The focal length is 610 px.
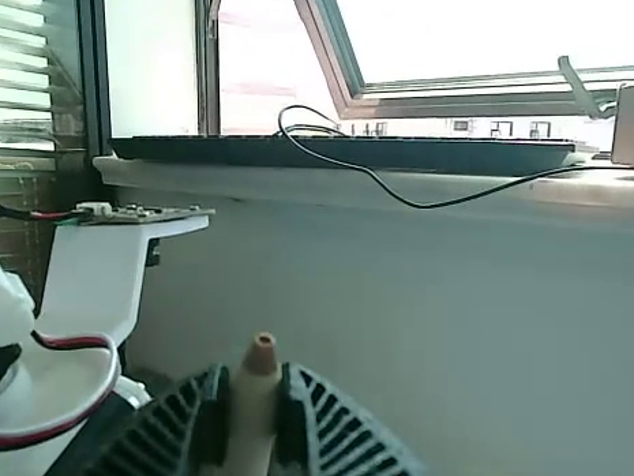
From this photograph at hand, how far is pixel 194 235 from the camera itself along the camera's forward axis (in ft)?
2.145

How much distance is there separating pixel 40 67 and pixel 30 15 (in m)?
0.057

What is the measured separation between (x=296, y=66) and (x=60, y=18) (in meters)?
0.419

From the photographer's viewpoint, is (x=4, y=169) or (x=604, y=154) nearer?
(x=604, y=154)

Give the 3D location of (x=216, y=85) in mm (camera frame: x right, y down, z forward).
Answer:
(-147, -222, 901)

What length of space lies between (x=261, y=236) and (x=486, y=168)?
237 mm

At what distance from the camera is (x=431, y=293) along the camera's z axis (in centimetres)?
48.6

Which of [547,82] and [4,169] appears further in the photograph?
[547,82]

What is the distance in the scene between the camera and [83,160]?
30.11 inches

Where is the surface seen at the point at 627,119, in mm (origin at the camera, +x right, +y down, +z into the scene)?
(202, -77, 415)

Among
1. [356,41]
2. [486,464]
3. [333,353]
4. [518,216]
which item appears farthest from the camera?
[356,41]

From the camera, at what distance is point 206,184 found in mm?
602

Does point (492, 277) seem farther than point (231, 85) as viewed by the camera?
No

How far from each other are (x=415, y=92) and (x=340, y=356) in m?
0.610

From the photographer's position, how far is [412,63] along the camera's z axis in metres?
1.023

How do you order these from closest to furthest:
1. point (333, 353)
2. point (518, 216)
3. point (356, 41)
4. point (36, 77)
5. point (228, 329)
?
point (518, 216) → point (333, 353) → point (228, 329) → point (36, 77) → point (356, 41)

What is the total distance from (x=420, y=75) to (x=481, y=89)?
117 millimetres

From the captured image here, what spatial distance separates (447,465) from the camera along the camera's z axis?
501 mm

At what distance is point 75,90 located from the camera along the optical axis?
0.745 metres

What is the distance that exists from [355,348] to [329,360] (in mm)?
34

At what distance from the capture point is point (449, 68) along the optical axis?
990mm

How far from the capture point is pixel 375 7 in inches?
38.80

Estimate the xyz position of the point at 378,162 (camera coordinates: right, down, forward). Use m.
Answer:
(0.047, -0.057, 0.474)
